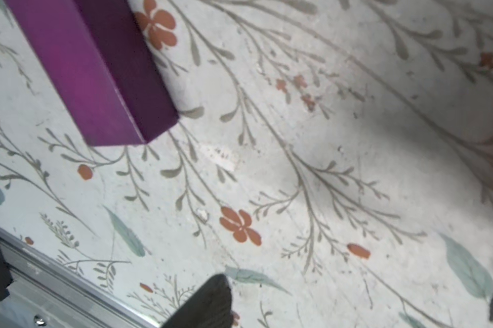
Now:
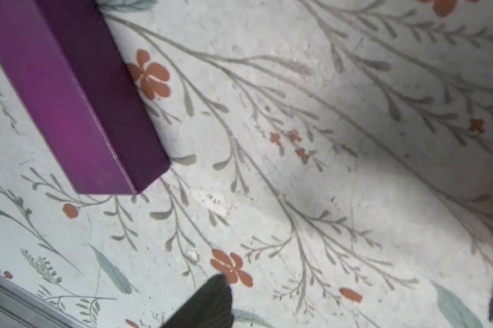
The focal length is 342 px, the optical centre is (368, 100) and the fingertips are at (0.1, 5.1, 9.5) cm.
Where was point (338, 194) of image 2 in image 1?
[345, 143]
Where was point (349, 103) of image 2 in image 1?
[355, 43]
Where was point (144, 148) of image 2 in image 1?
[152, 99]
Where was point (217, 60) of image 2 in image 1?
[222, 3]
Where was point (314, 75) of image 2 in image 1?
[319, 13]
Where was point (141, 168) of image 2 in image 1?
[149, 118]
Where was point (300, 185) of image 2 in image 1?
[306, 134]
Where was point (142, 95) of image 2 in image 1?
[150, 46]
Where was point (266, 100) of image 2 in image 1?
[271, 44]
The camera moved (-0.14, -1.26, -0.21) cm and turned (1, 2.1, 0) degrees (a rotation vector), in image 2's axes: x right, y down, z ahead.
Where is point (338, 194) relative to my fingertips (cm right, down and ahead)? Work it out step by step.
Match in image 1: (345, 143)
Lens distortion: small
Corrected for the turn = (345, 143) rotated by (-1, -2.1, 0) degrees = (332, 149)
Parallax in y = 149 − 194 = -45 px
Pixels from centre = 149 − 100 = 49 px
Depth = (focal length × move down − pixels from centre × move ahead) ÷ parallax = (342 × (-1.26) − 49 × (-0.21)) ÷ (-45) = (-430.92 − (-10.29)) ÷ (-45) = -420.63 ÷ (-45) = 9.3 cm
Right of the camera ≈ -0.8 cm
Down from the camera ≈ 2.4 cm
From the fingertips = (right, down, depth) − fingertips = (-0.8, 2.4, 9.3) − (0.1, 5.1, 9.5) = (-0.9, -2.7, -0.2) cm
Would the fingertips close on that exact spot? no
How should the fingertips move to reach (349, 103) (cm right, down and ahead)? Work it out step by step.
Match in image 1: (355, 43)
Lens distortion: small
Corrected for the turn = (355, 43) rotated by (-1, -2.1, 0) degrees = (342, 49)
Parallax in y = 49 − 103 = -54 px
Pixels from centre = 49 − 100 = -51 px
Depth = (focal length × move down − pixels from centre × move ahead) ÷ parallax = (342 × (-1.26) − (-51) × (-0.21)) ÷ (-54) = (-430.92 − 10.71) ÷ (-54) = -441.63 ÷ (-54) = 8.2 cm
Right of the camera = (x − centre x) × depth ÷ focal length = (349 − 368) × 8.2 ÷ 342 = -0.5 cm
Down from the camera = (y − centre y) × depth ÷ focal length = (103 − 100) × 8.2 ÷ 342 = 0.1 cm
From the fingertips = (right, down, depth) − fingertips = (-0.5, 0.1, 8.2) − (0.1, 5.1, 9.5) = (-0.6, -5.0, -1.3) cm
Would the fingertips close on that exact spot? no
